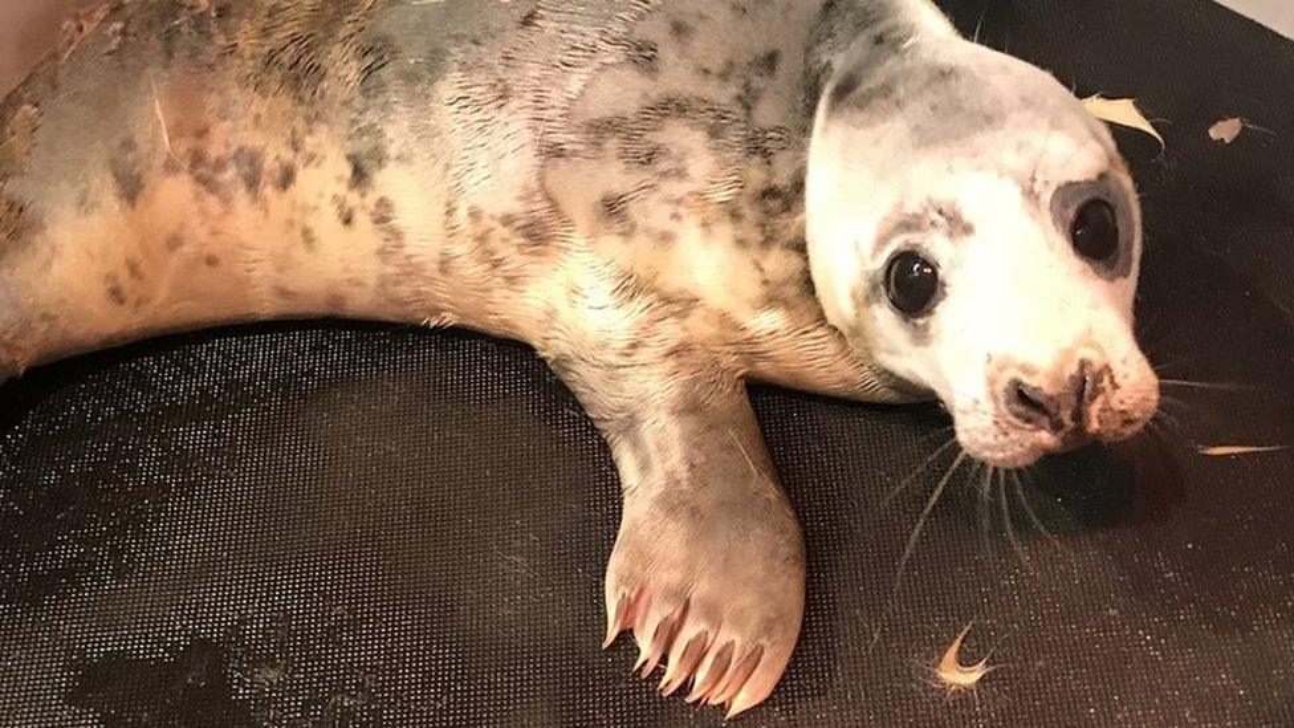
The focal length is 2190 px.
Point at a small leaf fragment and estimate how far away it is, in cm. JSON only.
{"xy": [1122, 114], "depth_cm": 105.7}
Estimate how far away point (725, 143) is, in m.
0.911
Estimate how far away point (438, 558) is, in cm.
94.2
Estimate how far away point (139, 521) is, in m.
0.953
